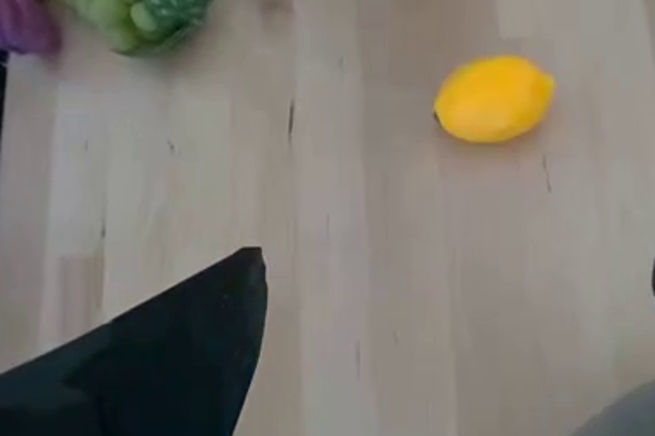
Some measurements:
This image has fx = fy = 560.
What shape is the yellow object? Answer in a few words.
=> Oval with tapered ends
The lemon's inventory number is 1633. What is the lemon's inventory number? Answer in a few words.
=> Number 1633
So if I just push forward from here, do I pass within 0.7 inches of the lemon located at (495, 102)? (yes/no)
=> no
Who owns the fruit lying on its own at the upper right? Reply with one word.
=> Unknown
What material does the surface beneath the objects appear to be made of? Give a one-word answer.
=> Wood
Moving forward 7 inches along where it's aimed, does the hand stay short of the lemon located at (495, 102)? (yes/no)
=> yes
